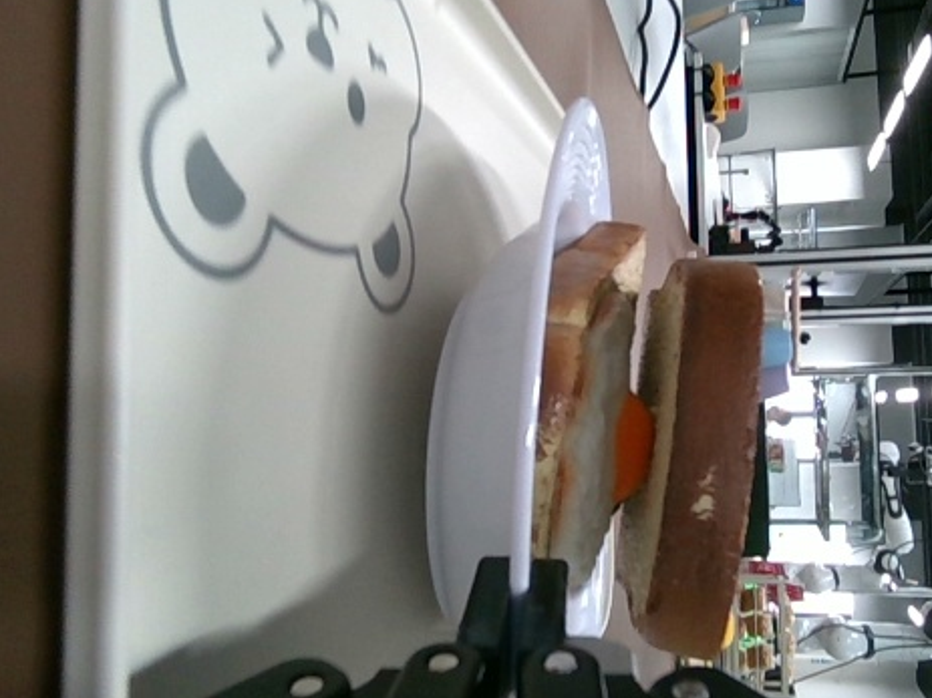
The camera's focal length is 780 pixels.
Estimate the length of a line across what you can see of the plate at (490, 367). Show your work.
True span ≈ 12.7 cm
Opposite edges: (450, 617), (563, 119)
Span in pixels = sqrt((563 - 450)^2 + (617 - 119)^2) = 511 px
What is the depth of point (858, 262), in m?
1.386
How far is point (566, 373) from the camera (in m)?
0.182
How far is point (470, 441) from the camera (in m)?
0.176
